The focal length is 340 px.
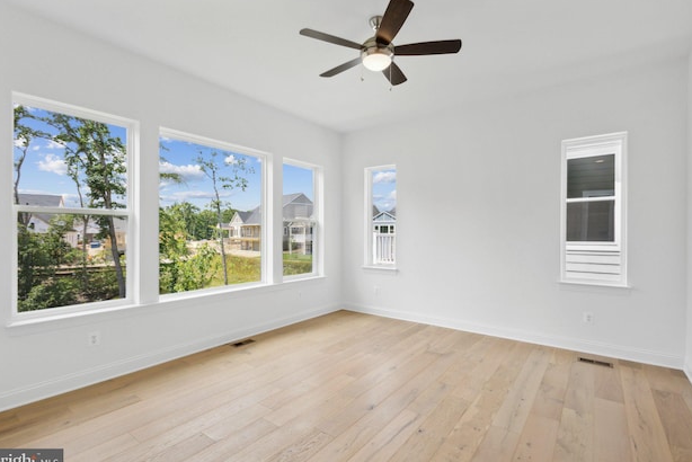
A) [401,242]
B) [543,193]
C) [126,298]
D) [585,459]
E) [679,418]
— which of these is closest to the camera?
[585,459]

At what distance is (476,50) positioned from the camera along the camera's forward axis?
123 inches

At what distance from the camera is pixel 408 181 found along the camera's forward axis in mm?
5072

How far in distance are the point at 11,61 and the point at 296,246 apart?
349 cm

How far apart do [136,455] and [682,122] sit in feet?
17.1

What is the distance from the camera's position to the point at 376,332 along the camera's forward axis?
4431 millimetres

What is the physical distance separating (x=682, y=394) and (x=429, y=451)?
2343 millimetres

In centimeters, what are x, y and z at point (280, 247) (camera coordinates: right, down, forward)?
(-91, 23, 475)

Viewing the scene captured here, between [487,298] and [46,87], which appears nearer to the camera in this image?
[46,87]

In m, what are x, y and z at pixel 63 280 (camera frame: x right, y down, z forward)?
(-2.40, 0.42, 2.92)

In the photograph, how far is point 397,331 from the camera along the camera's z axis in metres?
4.49

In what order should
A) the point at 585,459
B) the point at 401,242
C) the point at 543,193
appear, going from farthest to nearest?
the point at 401,242 > the point at 543,193 > the point at 585,459

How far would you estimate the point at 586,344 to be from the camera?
372cm

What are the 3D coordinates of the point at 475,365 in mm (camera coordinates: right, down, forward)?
(1281, 1336, 3395)

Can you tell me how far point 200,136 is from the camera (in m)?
3.81

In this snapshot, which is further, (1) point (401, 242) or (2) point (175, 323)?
(1) point (401, 242)

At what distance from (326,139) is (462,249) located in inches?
107

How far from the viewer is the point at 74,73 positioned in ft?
9.44

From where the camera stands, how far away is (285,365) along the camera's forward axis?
337 cm

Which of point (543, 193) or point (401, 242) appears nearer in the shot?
point (543, 193)

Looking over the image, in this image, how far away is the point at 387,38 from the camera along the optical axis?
2.47m

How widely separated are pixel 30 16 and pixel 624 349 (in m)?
6.09

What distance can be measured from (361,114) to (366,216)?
1.59 m
